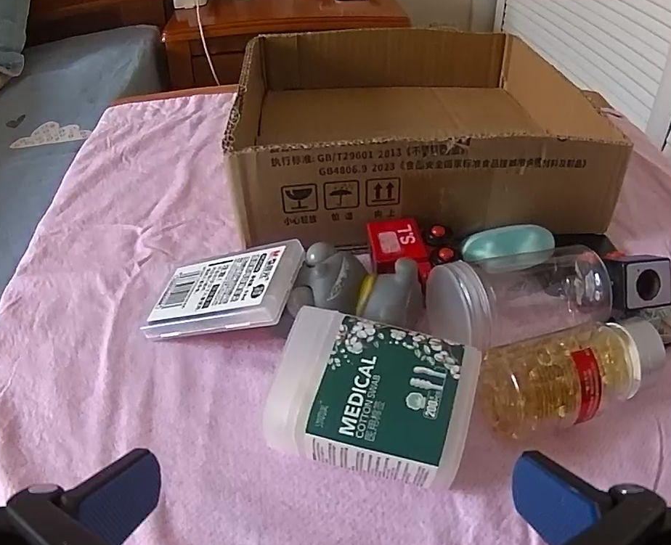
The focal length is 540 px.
Tell me which of point x=282, y=185 and the pink cloth at x=213, y=536 sits nearer to the lens.
(A) the pink cloth at x=213, y=536
(B) point x=282, y=185
(A) the pink cloth at x=213, y=536
What is the direct line distance between point x=144, y=237 and the pink cloth at x=213, y=536?
(A) 11 centimeters
(B) 43 centimeters
(C) 22 centimeters
(C) 22 centimeters
What distance separates point x=632, y=340 from the camera?
(A) 34 centimeters
(B) 23 centimeters
(C) 16 centimeters
(D) 11 centimeters
(B) 23 centimeters
How far does point x=576, y=490 lie from the point of view of this shot?
(A) 19 centimeters
(B) 10 centimeters
(B) 10 centimeters
distance camera point x=198, y=201
(A) 4 centimeters
(B) 39 centimeters
(C) 8 centimeters
(D) 18 centimeters
(B) 39 centimeters
Camera distance of point x=144, y=237?
(A) 25 centimeters
(B) 50 centimeters
(C) 36 centimeters
(C) 36 centimeters
How much farther from the viewer is point x=60, y=235 than point x=575, y=281?
(A) 5 centimeters
(B) 8 centimeters
(B) 8 centimeters
In three-dimensional space, how far apart are point x=575, y=281 and point x=60, y=235?
(A) 56 centimeters
(B) 35 centimeters
(C) 21 centimeters
(B) 35 centimeters
